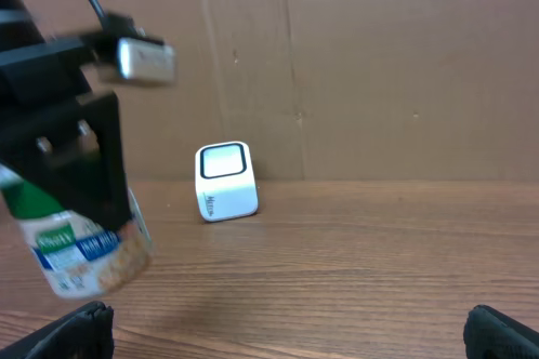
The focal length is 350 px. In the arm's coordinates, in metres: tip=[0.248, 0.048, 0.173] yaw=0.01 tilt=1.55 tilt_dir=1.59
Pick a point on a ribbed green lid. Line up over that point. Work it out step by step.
Ribbed green lid: pixel (33, 204)
Going straight down, the gripper lands: below the image
Offset right in the image: about -0.151 m
Offset up in the image: about 0.102 m
Image right, in the arm's axes = (cos(yaw), sin(yaw)) = (cos(0.01), sin(0.01)) = (1.000, 0.010)
Image up, in the arm's axes = (-sin(yaw), cos(yaw)) = (-0.010, 1.000)
Move = offset right * image right + offset up * image up = -0.151 * (1.000, 0.010) + 0.102 * (-0.010, 1.000) = (-0.152, 0.100) m
New position = tip + move = (0.248, 0.048) + (-0.152, 0.100) = (0.096, 0.148) m
Length of the move = sqrt((-0.152)^2 + 0.100^2) = 0.182 m
Already lined up (within 0.02 m)? 0.182 >= 0.02, so no
